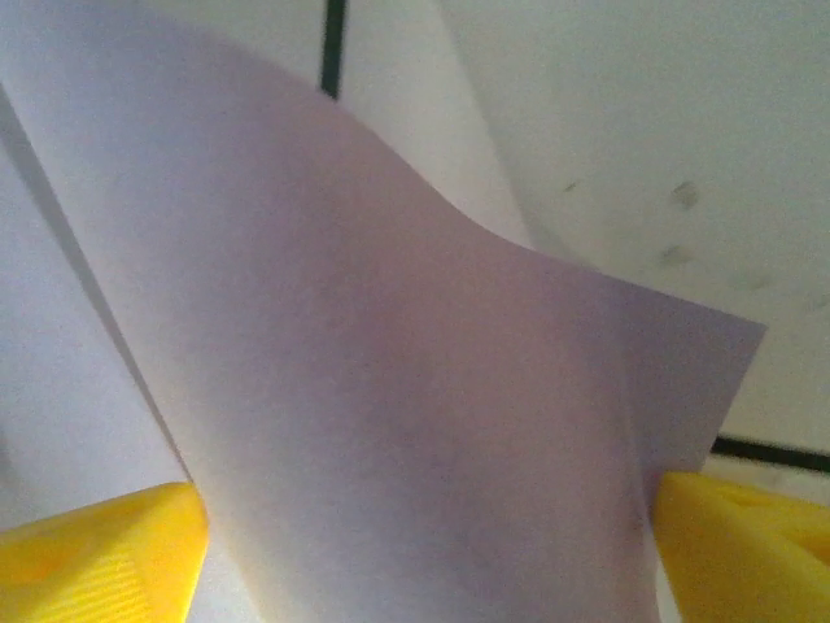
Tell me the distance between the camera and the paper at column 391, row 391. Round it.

10 centimeters

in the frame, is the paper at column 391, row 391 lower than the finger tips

no

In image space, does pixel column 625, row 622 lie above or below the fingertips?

below

